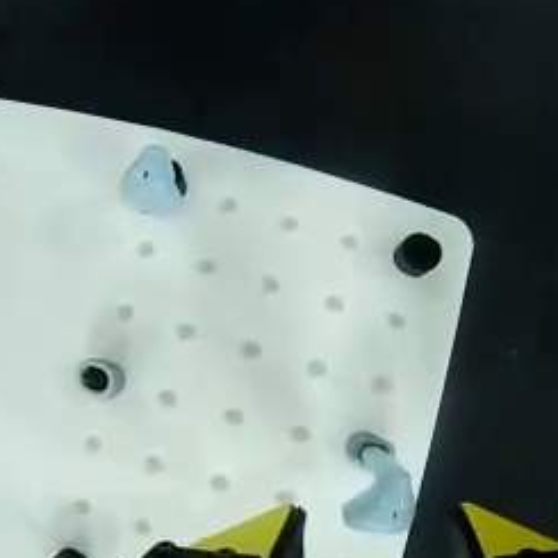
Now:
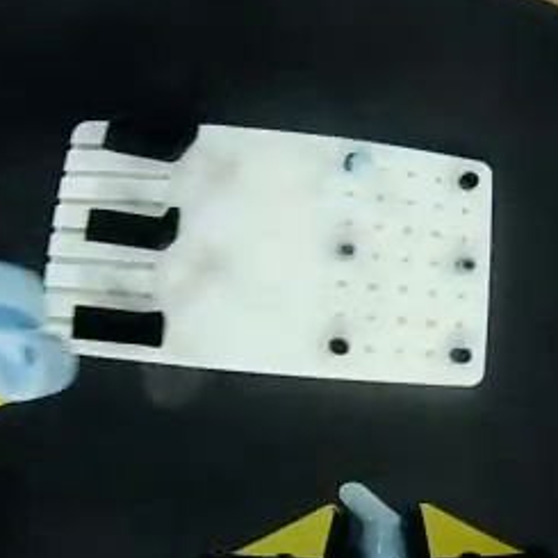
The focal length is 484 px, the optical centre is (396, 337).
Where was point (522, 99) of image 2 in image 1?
[554, 118]
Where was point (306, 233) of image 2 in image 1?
[55, 317]
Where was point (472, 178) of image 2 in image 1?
[427, 250]
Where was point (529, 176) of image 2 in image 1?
[547, 264]
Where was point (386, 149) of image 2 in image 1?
[253, 163]
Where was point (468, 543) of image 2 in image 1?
on the gripper
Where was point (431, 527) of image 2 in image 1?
on the gripper
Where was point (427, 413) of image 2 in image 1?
out of view
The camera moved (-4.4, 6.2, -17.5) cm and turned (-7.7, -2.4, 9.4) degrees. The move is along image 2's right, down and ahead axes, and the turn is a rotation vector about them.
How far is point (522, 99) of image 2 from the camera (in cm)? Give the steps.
In image 1: (554, 118)
Lens distortion: too large to triangulate
Depth by eye ≈ 34.1 cm
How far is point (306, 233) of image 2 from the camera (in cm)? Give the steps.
In image 1: (55, 317)
Lens distortion: too large to triangulate
Depth by eye ≈ 29.5 cm
